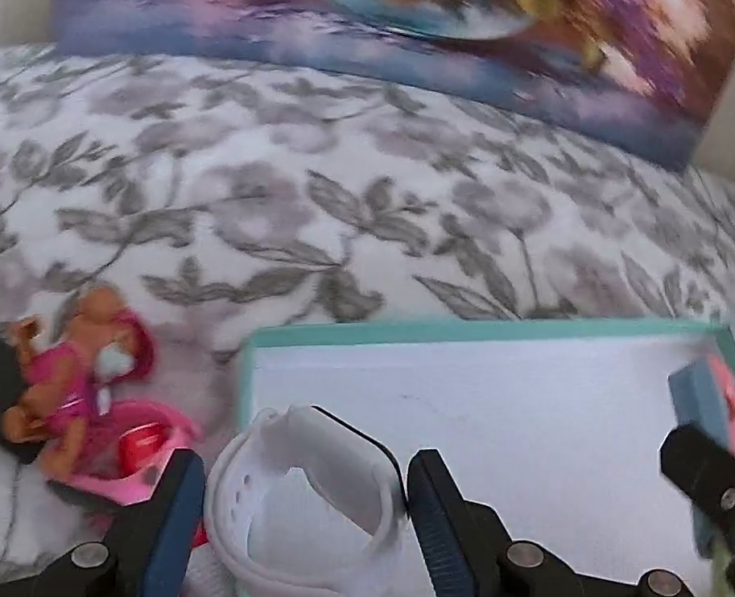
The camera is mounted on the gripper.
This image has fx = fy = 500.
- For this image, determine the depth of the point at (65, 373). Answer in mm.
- approximately 155 mm
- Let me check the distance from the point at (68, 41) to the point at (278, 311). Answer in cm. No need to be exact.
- approximately 34 cm
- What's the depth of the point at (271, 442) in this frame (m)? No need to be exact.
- approximately 0.13 m
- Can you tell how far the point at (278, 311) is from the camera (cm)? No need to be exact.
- approximately 24 cm
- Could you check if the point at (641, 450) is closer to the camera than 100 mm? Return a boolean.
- false
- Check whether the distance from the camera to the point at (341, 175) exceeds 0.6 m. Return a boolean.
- false
